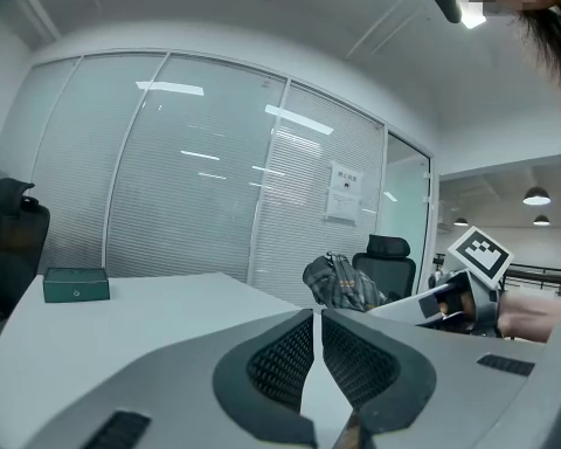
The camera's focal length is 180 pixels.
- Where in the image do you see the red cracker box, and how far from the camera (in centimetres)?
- This image doesn't seem to have a red cracker box in it.
- whats closer to the camera the plaid backpack or pixel <248, 201>
- The plaid backpack
